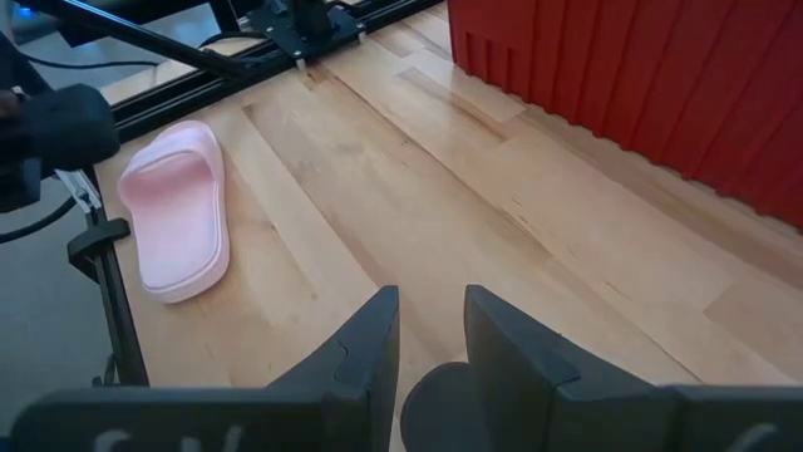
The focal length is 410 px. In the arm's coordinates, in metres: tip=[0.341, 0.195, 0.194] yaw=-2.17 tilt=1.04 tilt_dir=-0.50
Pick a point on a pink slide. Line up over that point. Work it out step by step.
Pink slide: pixel (171, 180)
Going straight down, the gripper lands at: (467, 448)
Error right in the picture ≈ -0.278 m
Error up in the picture ≈ 0.248 m
Picture right, in the arm's axes = (cos(yaw), sin(yaw)) = (cos(-2.17), sin(-2.17)) = (-0.564, -0.826)
Picture up, in the arm's axes = (-sin(yaw), cos(yaw)) = (0.826, -0.564)
Move = error right * picture right + error up * picture up = -0.278 * (-0.564, -0.826) + 0.248 * (0.826, -0.564) = (0.362, 0.090) m
Goal = tip + move = (0.341, 0.195) + (0.362, 0.090) = (0.703, 0.285) m
Length of the move = sqrt(0.362^2 + 0.090^2) = 0.373 m
Lined up to begin with (within 0.02 m)? 0.373 >= 0.02, so no
